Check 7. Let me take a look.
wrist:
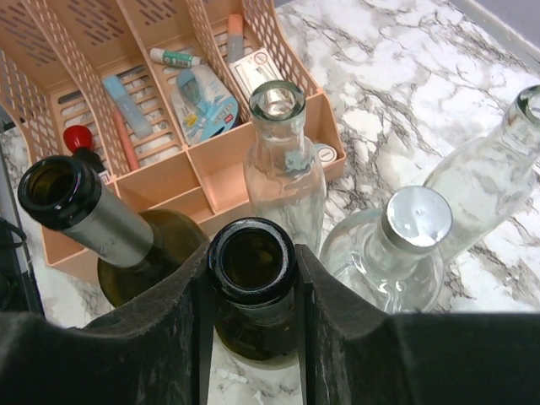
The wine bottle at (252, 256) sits 13.1 centimeters from the camera.
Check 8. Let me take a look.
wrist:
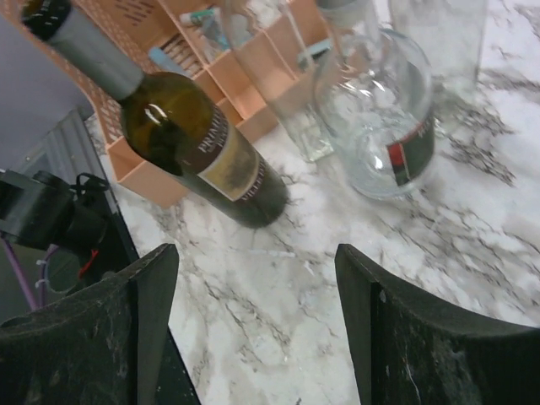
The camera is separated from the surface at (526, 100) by 36.0 centimeters.
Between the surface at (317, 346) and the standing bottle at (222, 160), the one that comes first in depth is the standing bottle at (222, 160).
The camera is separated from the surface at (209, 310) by 41.5 centimeters.
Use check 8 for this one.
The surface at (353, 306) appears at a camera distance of 11.7 centimeters.
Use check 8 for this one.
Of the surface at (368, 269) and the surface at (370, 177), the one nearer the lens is the surface at (368, 269).
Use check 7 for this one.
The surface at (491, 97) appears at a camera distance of 48.8 centimeters.
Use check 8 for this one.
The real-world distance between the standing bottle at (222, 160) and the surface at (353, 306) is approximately 21.1 centimeters.
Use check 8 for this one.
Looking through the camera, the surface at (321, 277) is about 37.7 centimeters away.
